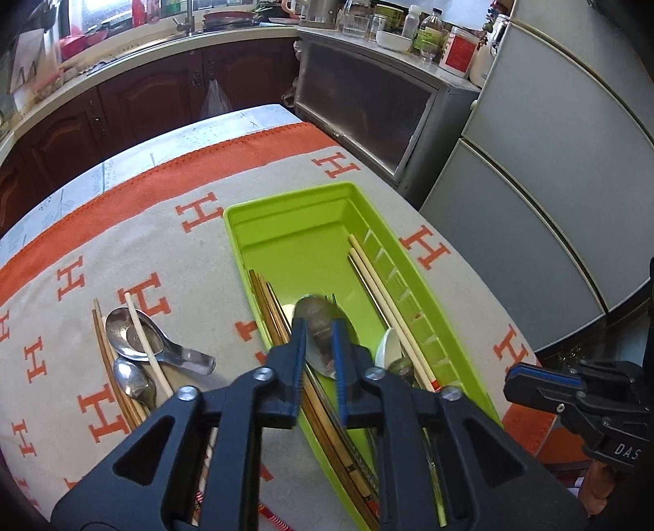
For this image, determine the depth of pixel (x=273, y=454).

about 13.0cm

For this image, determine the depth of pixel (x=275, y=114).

about 38.0cm

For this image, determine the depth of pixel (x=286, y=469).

about 12.5cm

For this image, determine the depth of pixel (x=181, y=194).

about 24.5cm

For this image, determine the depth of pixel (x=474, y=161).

about 46.6cm

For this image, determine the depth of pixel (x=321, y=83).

about 72.8cm

